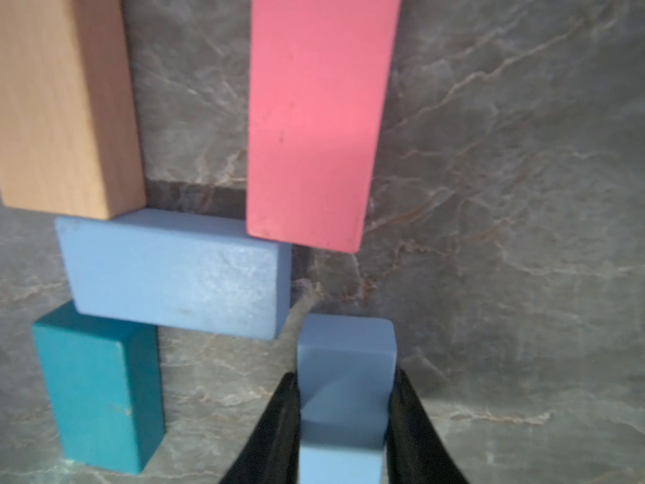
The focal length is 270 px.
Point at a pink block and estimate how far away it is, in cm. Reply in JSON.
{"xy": [322, 44], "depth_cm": 5.5}
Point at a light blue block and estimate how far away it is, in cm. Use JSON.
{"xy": [163, 268], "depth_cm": 7.3}
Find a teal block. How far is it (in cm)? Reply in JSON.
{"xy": [96, 353], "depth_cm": 8.5}
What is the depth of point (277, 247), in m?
0.070
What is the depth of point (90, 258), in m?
0.074
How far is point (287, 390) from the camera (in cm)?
8.3
